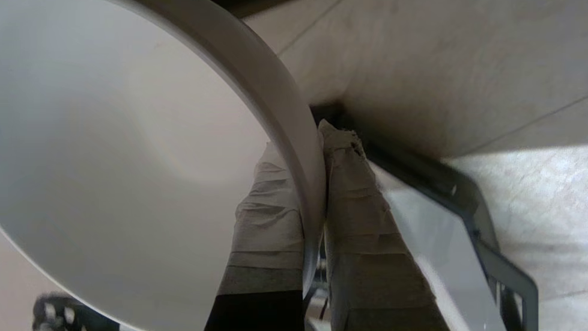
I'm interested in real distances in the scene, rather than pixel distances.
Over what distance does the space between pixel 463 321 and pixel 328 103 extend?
0.40 m

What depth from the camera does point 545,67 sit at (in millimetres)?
545

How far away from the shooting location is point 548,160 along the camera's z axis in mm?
608

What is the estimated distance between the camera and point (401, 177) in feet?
1.52

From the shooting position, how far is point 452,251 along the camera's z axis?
488 mm

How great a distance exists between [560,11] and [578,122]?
165mm

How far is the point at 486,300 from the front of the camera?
19.99 inches

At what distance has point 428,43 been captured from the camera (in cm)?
58.5

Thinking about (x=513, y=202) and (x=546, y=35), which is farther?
(x=513, y=202)

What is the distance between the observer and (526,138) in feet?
1.98

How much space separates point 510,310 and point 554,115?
11.30 inches

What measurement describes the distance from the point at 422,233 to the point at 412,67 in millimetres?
272

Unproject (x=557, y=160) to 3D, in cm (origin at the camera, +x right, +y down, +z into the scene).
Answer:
(40.5, -0.7, 60.4)

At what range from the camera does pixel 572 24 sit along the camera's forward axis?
50.7 cm

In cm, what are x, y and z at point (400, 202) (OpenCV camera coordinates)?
(13.0, 4.5, 47.4)

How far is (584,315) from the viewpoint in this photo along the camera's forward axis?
707 millimetres

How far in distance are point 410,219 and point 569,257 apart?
38.9cm

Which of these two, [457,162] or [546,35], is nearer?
[546,35]

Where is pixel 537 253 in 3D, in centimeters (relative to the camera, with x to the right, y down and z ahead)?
(42.9, 15.5, 69.0)

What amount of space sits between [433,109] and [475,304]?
29.9cm
